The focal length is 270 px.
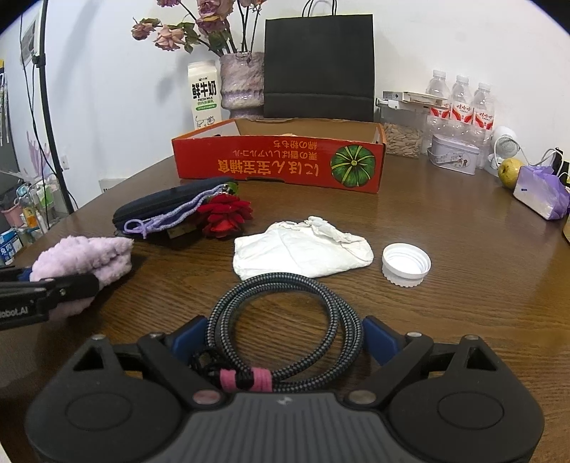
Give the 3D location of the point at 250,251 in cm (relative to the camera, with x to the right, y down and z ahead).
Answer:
(-3.0, -0.4, 22.1)

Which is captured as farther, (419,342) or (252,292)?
(252,292)

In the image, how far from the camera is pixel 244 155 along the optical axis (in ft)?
1.179

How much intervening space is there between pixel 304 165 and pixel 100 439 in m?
0.355

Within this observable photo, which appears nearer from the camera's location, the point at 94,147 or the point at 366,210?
the point at 366,210

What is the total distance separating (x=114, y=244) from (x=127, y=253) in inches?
0.65

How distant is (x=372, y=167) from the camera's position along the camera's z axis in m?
0.317

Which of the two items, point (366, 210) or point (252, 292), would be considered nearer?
point (252, 292)

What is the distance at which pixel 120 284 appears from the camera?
0.205 m

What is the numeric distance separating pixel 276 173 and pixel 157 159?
0.751 meters

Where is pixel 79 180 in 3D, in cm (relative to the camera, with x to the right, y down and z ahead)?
(-117.9, -43.5, 112.3)

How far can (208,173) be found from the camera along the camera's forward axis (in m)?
0.396

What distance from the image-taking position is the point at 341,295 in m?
0.190

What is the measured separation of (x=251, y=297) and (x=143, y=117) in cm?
96.6

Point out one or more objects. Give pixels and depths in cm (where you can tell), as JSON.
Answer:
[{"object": "apple", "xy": [509, 171]}, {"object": "coiled braided cable", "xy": [285, 289]}, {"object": "tin", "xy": [452, 157], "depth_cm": 45.2}]

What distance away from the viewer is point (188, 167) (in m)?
0.399

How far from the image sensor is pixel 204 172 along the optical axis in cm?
39.6

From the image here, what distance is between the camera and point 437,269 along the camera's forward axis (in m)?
0.210
